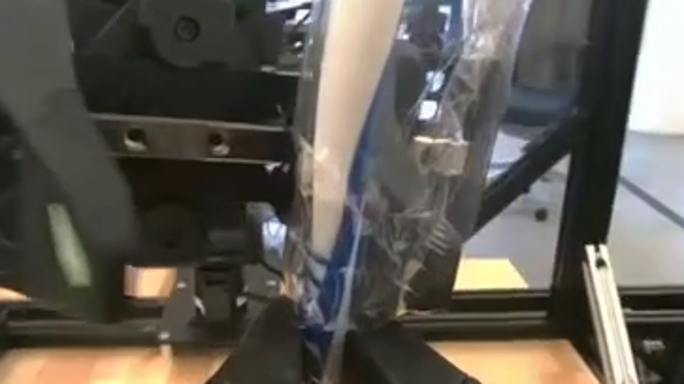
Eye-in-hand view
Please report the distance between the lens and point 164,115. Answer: 0.154m
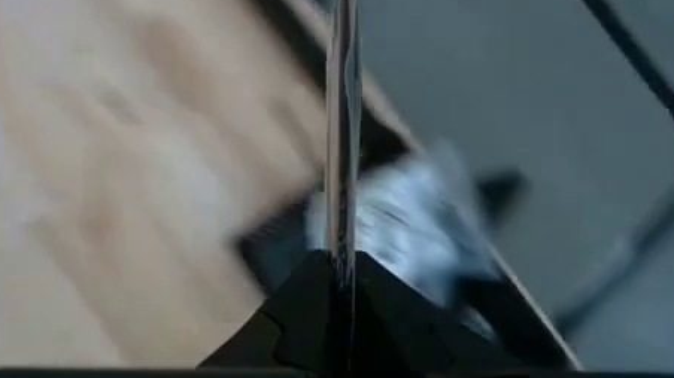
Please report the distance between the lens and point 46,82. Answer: 0.351m
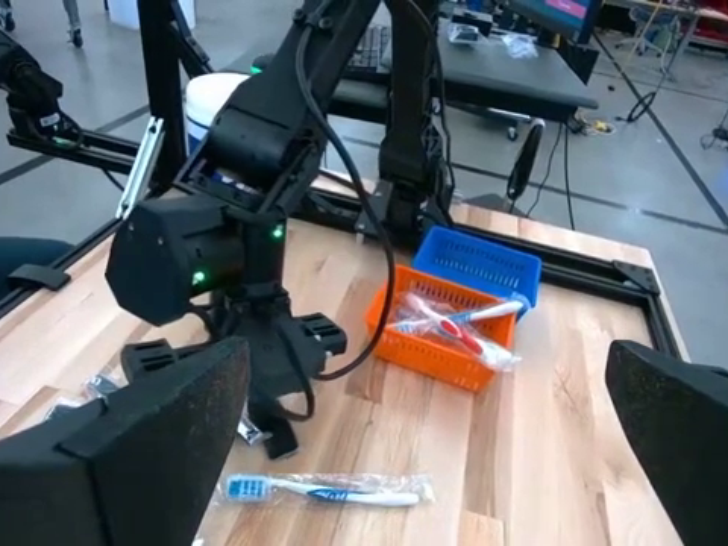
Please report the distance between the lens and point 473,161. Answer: 3.018m
